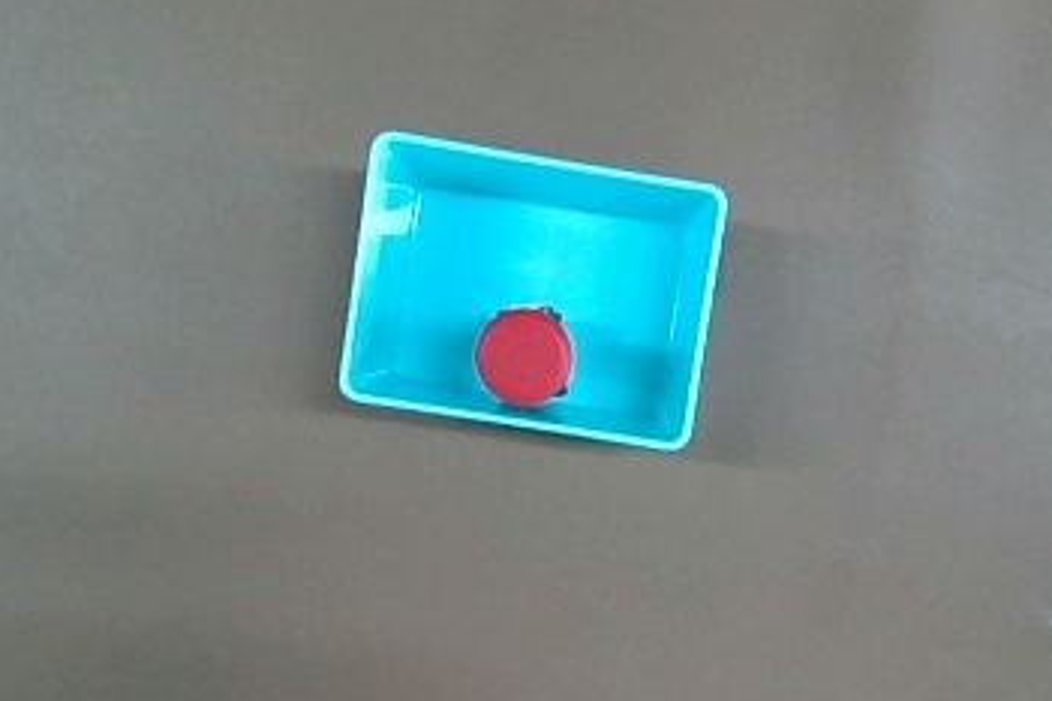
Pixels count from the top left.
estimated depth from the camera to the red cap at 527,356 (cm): 45.7
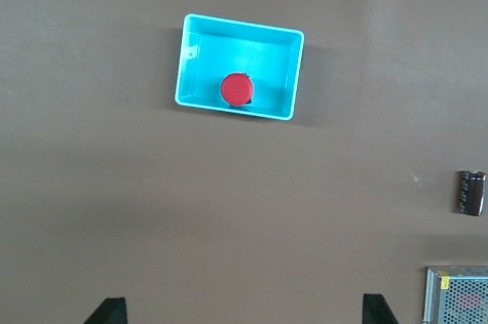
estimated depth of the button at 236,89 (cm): 46.7
